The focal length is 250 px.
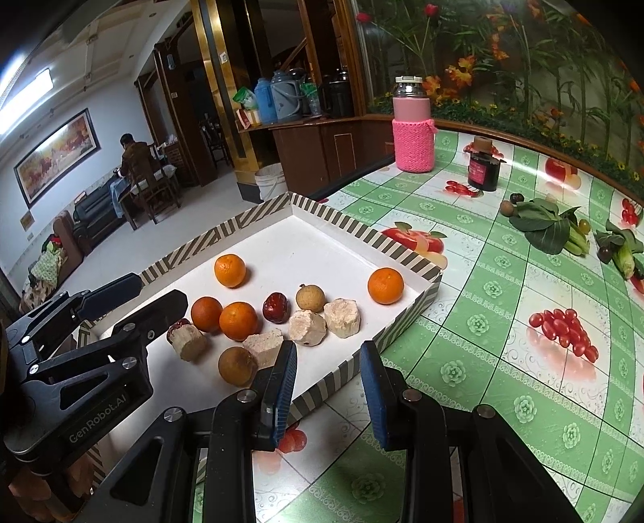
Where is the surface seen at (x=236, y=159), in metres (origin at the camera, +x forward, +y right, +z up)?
(2.012, -0.831, 1.188)

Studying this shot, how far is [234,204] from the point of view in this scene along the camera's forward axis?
2333mm

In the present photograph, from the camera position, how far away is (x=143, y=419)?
14.9 centimetres

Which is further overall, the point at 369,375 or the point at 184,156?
the point at 184,156

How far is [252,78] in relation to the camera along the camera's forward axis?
1410 millimetres

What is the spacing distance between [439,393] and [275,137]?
172.7cm

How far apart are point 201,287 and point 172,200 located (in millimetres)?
3422

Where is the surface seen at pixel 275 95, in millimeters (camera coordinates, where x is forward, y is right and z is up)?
(1171, -303, 1171)

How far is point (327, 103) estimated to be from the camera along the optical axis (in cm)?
119.4

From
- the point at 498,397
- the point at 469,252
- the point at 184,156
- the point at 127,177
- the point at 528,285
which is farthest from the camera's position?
the point at 184,156

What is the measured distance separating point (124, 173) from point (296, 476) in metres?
3.884

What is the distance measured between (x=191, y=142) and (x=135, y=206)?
1.252m

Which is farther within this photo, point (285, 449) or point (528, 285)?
point (528, 285)

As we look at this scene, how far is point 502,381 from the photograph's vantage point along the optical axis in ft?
0.466

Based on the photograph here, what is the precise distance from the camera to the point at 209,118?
324.1 centimetres

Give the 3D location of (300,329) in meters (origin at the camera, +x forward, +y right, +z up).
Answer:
(0.181, -0.018, -0.032)

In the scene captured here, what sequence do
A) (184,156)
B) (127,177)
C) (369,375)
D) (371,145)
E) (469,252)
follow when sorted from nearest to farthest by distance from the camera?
(369,375) < (469,252) < (371,145) < (127,177) < (184,156)

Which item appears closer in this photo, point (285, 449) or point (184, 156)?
point (285, 449)

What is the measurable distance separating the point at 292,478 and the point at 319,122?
1508 mm

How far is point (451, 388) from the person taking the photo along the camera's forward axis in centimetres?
15.0

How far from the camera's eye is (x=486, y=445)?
1.93 inches

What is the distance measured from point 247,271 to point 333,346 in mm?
132

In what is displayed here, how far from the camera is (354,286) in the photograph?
9.03 inches
